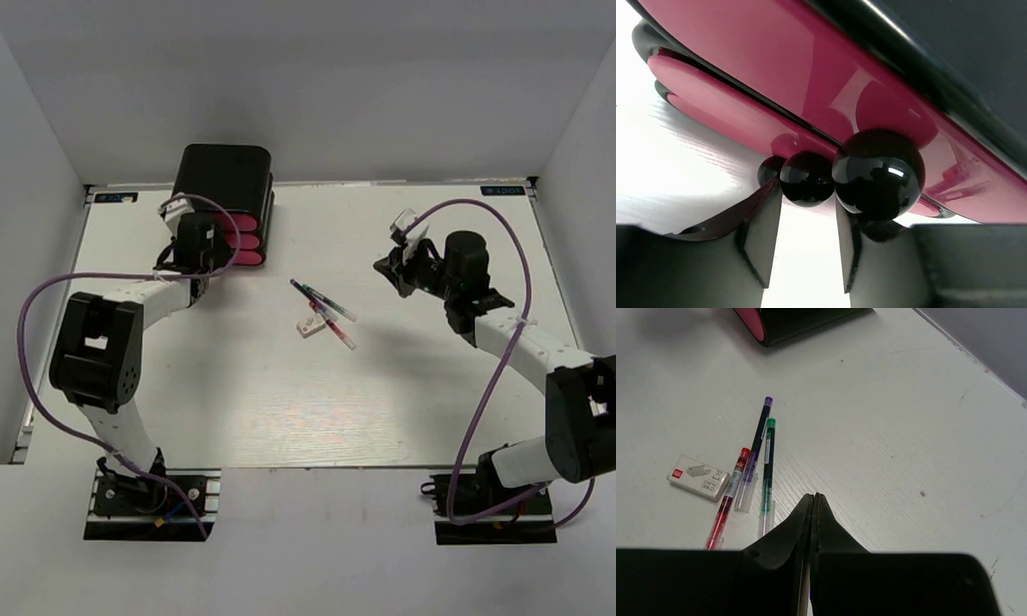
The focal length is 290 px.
Relative to the camera, the red pen @ (727, 498) sits at a depth of 30 cm.
Relative to the camera, the green pen @ (767, 472) sits at a depth of 32 cm.
Relative to the camera, point (925, 460) sits at a depth of 35 cm.
